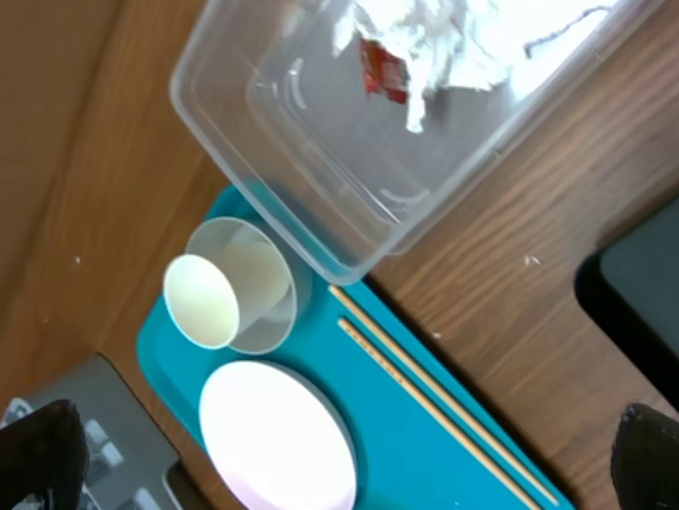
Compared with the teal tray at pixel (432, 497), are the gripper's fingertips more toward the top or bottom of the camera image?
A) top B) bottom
A
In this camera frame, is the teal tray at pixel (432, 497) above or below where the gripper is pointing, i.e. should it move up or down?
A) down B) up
A
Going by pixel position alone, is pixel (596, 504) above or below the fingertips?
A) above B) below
B
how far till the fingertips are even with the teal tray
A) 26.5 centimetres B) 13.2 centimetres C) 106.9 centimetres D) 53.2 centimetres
A
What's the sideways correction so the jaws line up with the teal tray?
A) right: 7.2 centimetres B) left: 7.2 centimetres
A
